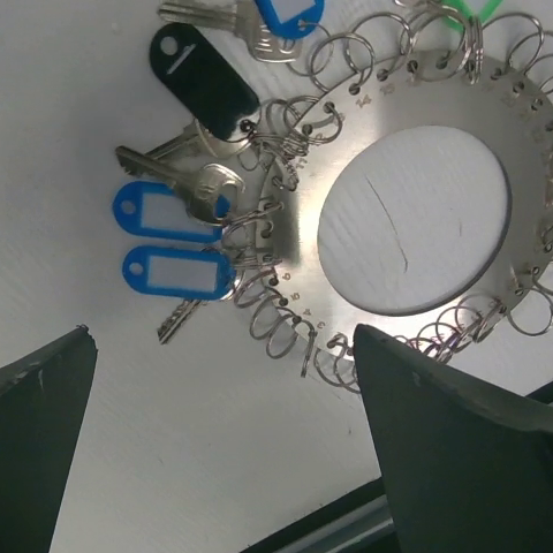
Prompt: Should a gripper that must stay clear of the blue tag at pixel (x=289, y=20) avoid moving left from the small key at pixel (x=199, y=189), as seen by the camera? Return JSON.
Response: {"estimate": "no"}

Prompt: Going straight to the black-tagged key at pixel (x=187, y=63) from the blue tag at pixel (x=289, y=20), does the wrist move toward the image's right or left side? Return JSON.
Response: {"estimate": "left"}

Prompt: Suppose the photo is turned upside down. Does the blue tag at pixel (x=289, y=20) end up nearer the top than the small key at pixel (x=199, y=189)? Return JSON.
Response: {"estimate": "no"}

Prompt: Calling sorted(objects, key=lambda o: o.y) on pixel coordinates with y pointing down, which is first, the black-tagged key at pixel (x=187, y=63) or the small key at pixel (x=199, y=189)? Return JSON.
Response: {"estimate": "the black-tagged key"}

